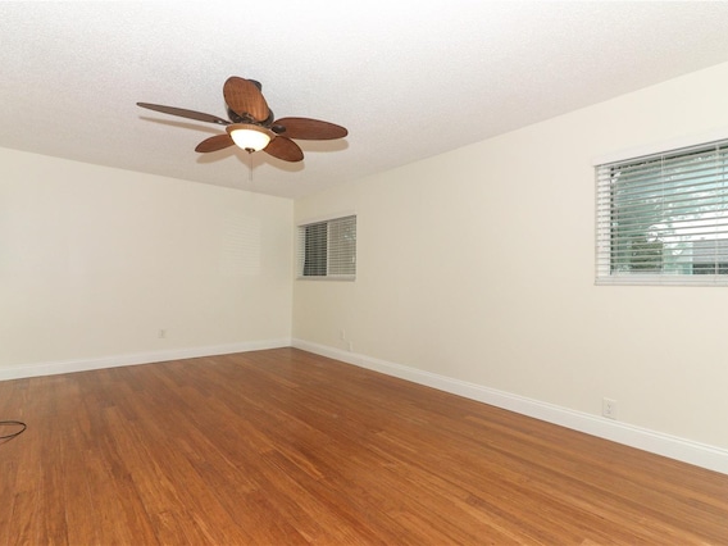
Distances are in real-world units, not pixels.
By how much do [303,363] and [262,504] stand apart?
10.2 feet

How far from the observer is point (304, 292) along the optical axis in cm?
603

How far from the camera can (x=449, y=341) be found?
3872 mm

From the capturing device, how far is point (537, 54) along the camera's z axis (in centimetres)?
221

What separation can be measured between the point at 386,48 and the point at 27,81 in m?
2.47

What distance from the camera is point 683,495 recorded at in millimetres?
2045

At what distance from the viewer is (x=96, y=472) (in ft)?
7.07

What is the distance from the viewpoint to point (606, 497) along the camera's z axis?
78.8 inches

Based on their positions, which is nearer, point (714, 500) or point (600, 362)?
point (714, 500)

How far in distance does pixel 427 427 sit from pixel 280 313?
3.76m

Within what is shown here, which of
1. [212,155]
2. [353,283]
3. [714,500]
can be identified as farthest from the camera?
[353,283]

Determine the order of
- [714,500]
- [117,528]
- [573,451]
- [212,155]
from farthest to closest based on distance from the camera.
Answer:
[212,155], [573,451], [714,500], [117,528]

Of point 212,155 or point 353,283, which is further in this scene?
point 353,283

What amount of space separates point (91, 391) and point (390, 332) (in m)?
3.17

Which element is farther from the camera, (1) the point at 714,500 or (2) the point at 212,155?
(2) the point at 212,155

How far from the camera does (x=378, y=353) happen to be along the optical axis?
15.3ft

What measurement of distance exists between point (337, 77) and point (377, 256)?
8.37 ft

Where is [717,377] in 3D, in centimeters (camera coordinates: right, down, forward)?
(218, 64, 234)

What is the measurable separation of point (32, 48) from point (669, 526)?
13.9ft

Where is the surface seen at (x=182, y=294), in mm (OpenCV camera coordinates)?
(-2530, 295, 5154)

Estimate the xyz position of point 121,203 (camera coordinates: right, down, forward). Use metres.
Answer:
(-3.08, -0.88, 4.67)

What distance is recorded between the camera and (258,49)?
2.15m

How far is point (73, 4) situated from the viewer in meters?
1.81
